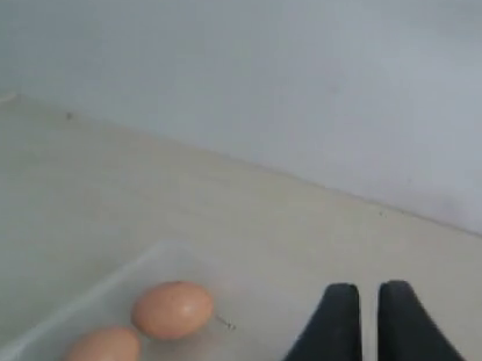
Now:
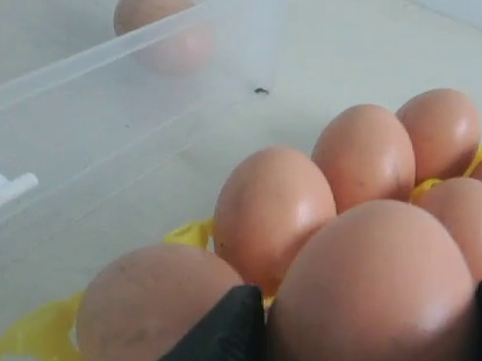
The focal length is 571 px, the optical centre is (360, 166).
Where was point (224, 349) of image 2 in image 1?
on the gripper
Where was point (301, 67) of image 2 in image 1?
out of view
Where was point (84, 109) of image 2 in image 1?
out of view
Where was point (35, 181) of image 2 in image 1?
out of view
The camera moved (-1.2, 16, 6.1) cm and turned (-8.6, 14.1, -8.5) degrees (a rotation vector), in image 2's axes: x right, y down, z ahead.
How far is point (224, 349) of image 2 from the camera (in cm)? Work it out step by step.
Match in image 1: it moves with the camera, so can't triangulate
Depth by eye ≈ 9.0 cm
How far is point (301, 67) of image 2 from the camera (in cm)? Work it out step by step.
Match in image 1: out of view, so can't triangulate
Depth by eye ≈ 36.8 cm
